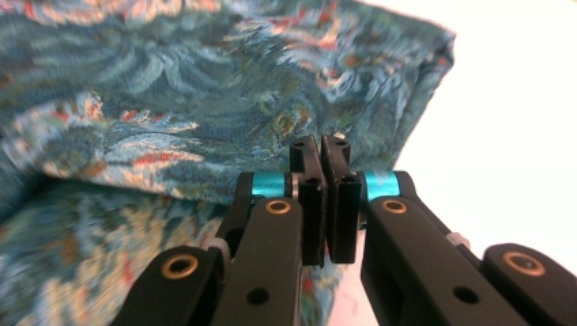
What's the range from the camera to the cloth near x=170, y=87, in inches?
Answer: around 7.2 in
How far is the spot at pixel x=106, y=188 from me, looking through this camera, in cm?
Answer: around 14.0 cm
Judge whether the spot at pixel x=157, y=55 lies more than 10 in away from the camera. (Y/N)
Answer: N
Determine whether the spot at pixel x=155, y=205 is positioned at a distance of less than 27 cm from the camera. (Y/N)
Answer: Y
